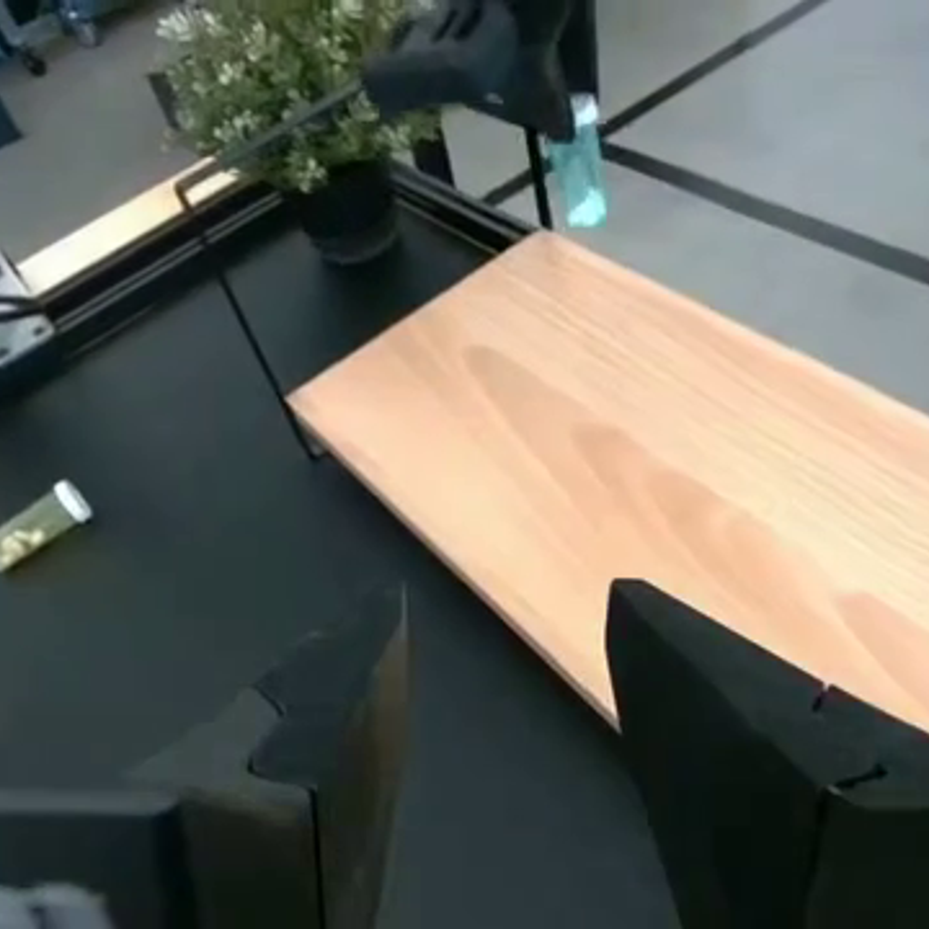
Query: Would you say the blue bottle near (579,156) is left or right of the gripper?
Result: right
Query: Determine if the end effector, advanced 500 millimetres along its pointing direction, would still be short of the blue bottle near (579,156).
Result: no
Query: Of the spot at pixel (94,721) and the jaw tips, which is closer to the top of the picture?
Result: the jaw tips
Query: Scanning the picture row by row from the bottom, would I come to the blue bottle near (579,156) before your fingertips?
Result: no
